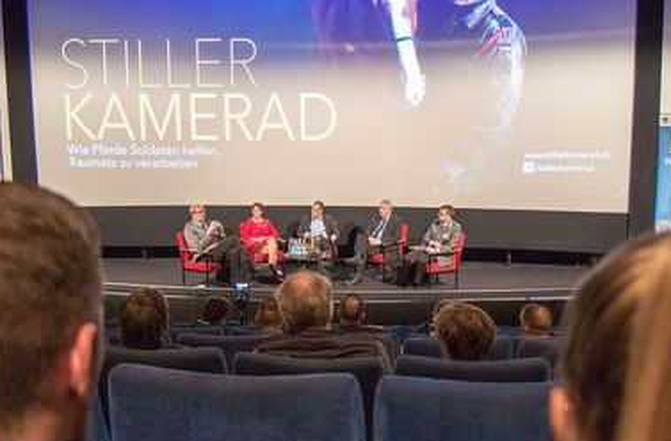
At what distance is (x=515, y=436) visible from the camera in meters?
2.18

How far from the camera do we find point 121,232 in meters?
11.1

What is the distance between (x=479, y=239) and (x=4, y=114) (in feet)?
22.4

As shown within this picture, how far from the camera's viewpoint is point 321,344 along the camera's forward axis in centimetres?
341

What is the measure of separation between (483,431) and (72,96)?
32.2ft

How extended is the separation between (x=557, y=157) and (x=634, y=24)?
1940 millimetres

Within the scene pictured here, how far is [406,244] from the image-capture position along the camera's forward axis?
9897mm

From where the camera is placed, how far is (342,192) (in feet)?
35.9

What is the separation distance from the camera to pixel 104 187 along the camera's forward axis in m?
11.0

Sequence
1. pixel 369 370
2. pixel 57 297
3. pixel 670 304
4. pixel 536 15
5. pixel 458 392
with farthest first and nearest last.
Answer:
pixel 536 15 > pixel 369 370 > pixel 458 392 > pixel 57 297 > pixel 670 304

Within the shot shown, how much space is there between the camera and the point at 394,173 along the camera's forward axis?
10.8m

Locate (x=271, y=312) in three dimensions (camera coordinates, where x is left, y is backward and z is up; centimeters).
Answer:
(41, -495, -59)

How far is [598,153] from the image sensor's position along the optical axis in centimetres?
1026

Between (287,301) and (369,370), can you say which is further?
(287,301)

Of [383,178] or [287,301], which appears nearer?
[287,301]

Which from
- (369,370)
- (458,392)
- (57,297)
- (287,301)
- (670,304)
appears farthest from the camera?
(287,301)

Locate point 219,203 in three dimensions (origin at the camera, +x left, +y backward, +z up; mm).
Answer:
(1641, -11017, 239)

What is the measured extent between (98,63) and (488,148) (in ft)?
18.1

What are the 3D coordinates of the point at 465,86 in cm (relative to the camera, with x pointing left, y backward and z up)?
(-177, -1053, 183)

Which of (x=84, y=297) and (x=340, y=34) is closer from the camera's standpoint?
(x=84, y=297)

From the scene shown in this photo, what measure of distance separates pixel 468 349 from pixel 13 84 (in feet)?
30.3

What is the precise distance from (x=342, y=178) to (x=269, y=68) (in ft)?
6.00

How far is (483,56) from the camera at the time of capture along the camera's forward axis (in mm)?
10446
